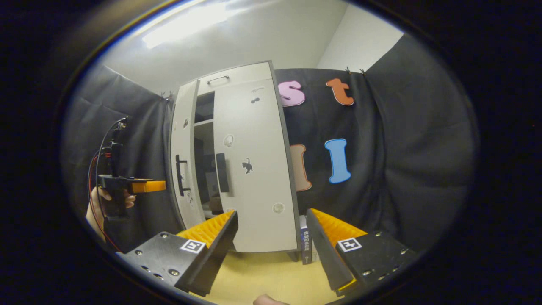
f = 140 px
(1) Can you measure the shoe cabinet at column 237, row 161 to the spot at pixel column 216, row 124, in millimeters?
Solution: 194 mm
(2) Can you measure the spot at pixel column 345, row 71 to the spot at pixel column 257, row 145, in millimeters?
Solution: 1074 mm
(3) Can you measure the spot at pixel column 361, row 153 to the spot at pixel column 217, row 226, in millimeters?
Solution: 967 mm
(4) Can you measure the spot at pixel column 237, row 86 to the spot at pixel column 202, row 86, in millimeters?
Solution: 201 mm
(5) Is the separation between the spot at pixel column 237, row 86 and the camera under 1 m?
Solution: yes
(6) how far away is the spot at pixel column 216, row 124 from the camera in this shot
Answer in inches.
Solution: 19.6 in
